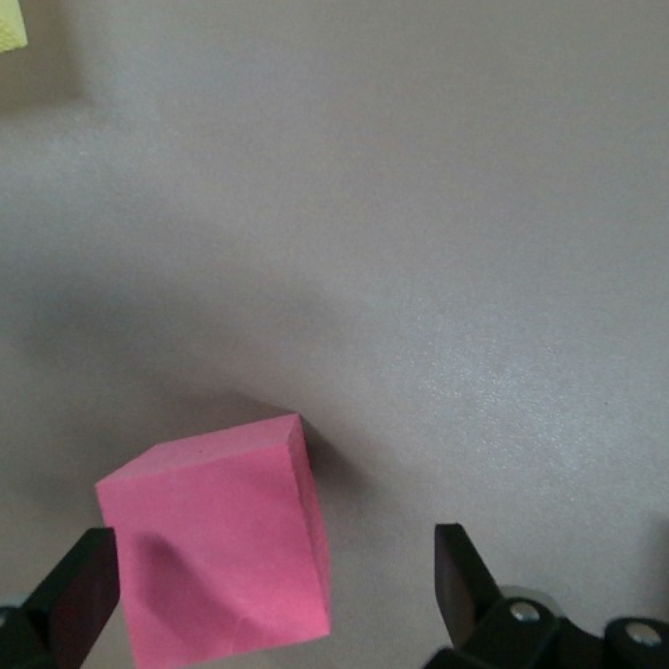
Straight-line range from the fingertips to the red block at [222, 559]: 0.7 inches.
